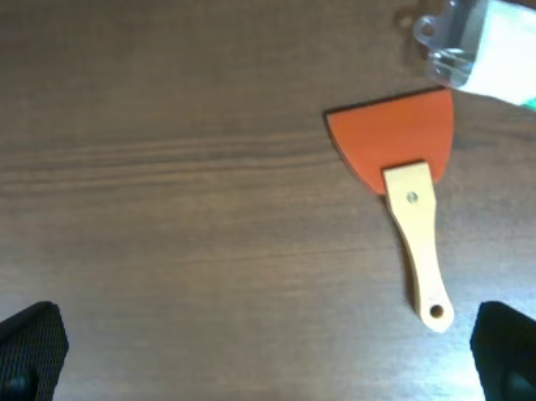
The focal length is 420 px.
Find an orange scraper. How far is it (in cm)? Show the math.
Position in the image: (391, 136)
Edges: (387, 100), (434, 330)
Size in the image = √((434 - 387)² + (330 - 100)²) = 235 px
Physical size ≈ 18.1 cm
Depth = focal length · physical size / size in the image = 420 · 18.1 / 235 = 32.3 cm
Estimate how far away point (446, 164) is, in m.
0.337
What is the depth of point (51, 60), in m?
0.365
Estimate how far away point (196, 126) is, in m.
0.354
